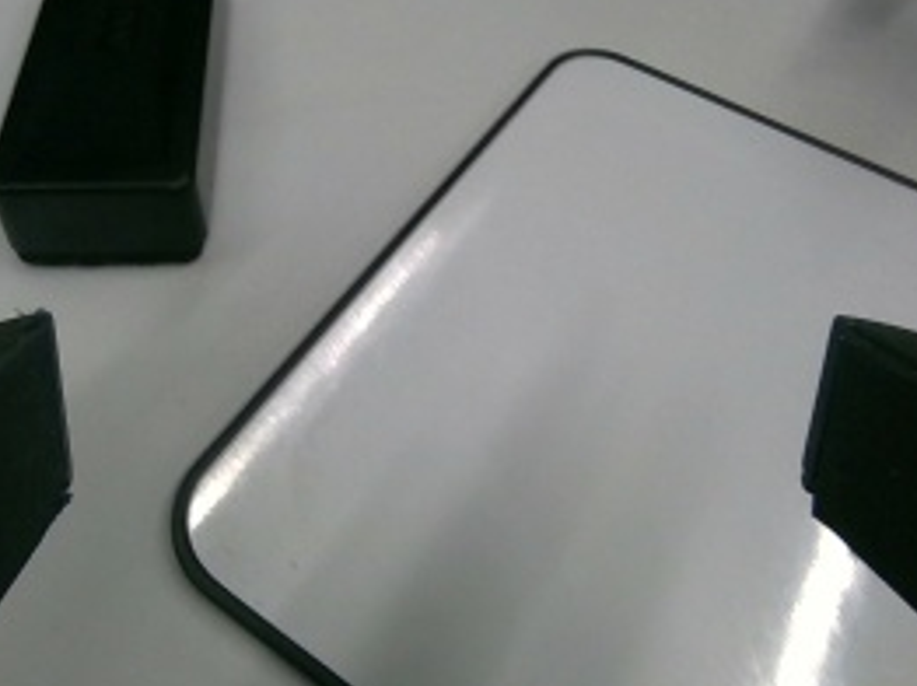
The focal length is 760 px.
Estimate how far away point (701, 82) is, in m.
0.254
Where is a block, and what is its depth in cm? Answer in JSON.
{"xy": [103, 82], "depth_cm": 19.7}
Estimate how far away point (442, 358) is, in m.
0.185
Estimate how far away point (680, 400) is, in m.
0.180
